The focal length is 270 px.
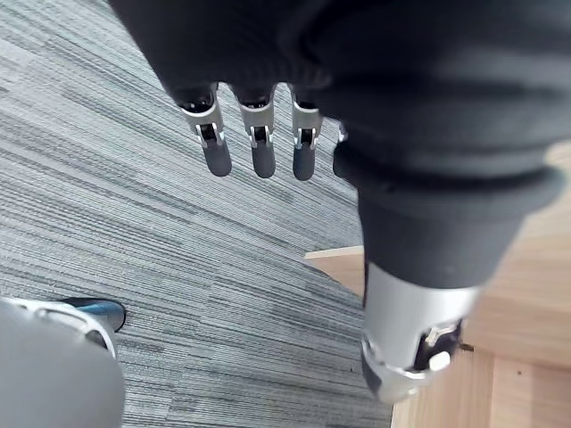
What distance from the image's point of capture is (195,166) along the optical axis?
0.633m

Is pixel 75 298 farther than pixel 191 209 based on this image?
No

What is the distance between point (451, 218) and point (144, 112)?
705 millimetres

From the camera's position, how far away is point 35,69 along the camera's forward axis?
51.8 centimetres

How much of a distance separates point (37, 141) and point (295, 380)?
73.2 centimetres

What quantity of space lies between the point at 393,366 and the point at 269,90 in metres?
0.101

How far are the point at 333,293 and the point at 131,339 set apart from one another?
1.576 ft

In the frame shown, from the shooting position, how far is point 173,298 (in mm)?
563

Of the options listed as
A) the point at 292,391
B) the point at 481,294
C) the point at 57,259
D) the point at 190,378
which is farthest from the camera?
the point at 292,391

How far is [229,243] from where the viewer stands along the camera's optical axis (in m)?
0.639

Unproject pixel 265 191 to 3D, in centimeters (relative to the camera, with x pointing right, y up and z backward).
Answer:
(-7.4, 8.0, -71.0)

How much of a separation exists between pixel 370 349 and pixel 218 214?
608 mm

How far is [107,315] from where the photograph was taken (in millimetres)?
487

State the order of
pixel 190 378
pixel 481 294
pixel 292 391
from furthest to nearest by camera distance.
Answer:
pixel 292 391
pixel 190 378
pixel 481 294

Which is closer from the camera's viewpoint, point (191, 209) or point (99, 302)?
point (99, 302)

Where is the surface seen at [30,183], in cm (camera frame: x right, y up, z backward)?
(-47.4, 6.9, -48.6)

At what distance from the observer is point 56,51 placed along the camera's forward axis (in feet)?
1.774

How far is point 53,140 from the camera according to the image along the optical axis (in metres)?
0.513

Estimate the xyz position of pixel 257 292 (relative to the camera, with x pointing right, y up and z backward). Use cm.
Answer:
(-8.7, -16.9, -65.0)

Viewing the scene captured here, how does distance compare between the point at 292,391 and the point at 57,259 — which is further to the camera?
the point at 292,391

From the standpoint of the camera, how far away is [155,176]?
0.587 meters

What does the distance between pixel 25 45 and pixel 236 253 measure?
0.584 metres

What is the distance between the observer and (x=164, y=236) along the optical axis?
0.575 metres
